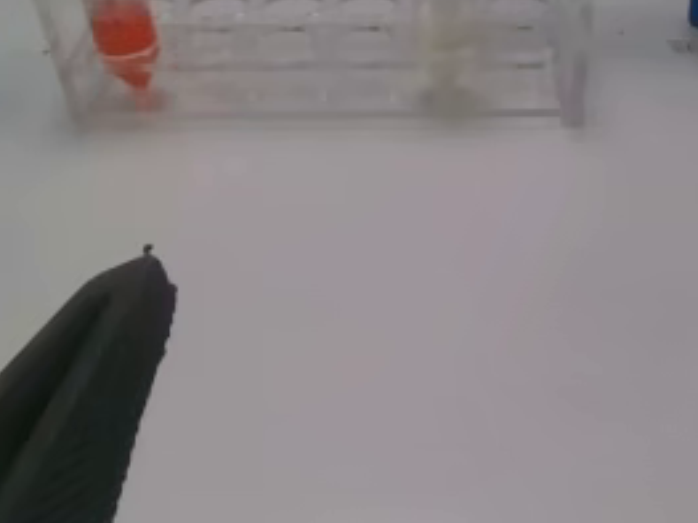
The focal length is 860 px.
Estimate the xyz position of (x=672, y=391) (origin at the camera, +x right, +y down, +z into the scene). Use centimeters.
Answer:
(11.0, 4.4, 28.2)

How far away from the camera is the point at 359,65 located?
397mm

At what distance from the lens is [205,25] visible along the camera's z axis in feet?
1.27

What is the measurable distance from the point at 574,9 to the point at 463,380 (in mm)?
182

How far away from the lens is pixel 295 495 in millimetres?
264

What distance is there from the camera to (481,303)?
0.32m

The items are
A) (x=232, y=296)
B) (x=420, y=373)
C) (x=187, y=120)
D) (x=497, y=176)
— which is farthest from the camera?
(x=187, y=120)

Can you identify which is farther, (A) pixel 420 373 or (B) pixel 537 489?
(A) pixel 420 373

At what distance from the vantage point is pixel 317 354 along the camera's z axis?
1.008 ft

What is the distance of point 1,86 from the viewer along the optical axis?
459 mm

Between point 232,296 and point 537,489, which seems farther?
point 232,296

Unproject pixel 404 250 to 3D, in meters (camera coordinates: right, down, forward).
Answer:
(0.023, -0.004, 0.344)

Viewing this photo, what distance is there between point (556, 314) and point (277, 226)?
4.73 inches

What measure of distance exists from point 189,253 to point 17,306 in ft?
0.22

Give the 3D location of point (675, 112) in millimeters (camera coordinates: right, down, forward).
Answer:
(156, -71, 405)

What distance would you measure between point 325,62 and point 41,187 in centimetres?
13.6

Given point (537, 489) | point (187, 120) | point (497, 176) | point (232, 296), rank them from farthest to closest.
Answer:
point (187, 120), point (497, 176), point (232, 296), point (537, 489)

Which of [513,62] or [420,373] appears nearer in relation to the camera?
[420,373]

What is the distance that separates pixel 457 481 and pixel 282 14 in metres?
0.22

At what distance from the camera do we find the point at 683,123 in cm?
39.9

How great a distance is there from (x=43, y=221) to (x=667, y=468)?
267mm

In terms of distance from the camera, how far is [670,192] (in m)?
0.36

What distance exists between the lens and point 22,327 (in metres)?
0.33
